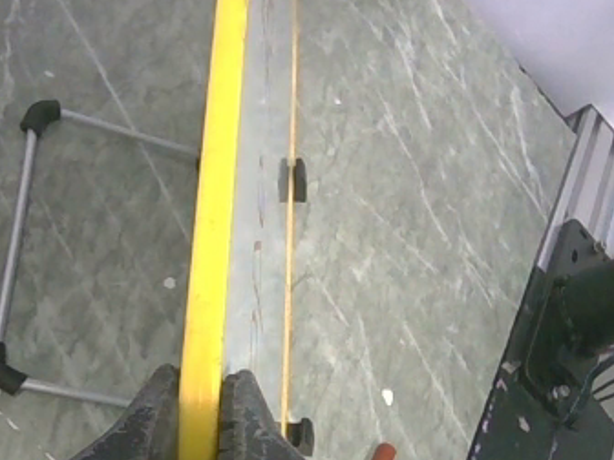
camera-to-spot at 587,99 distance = 84.3 centimeters.
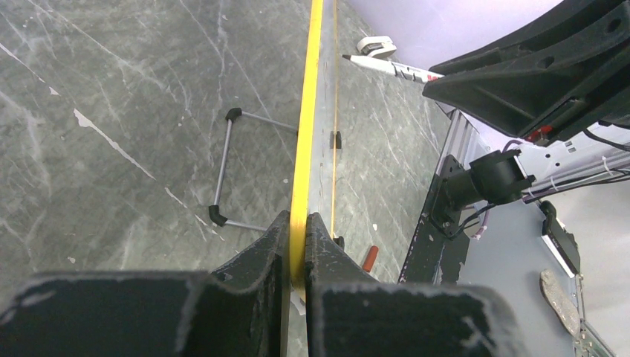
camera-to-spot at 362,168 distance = 52.2 centimeters.
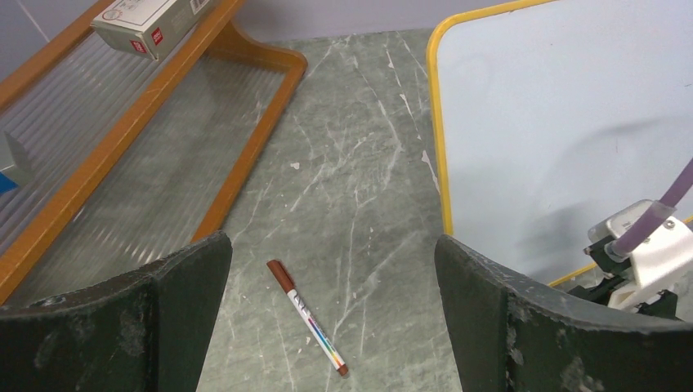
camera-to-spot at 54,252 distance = 39.8 centimeters.
